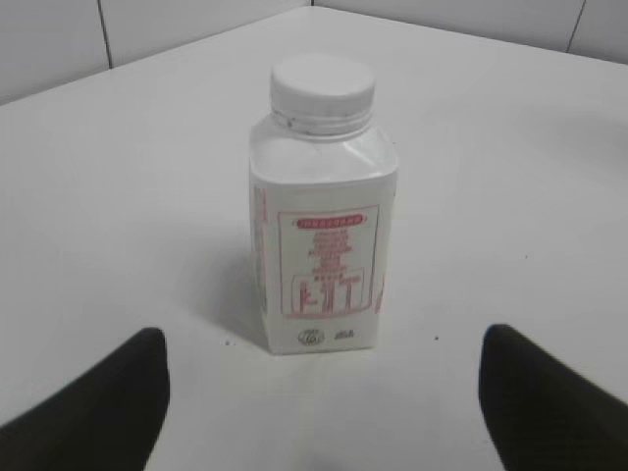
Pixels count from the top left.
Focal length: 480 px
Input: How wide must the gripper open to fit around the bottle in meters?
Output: ~0.060 m
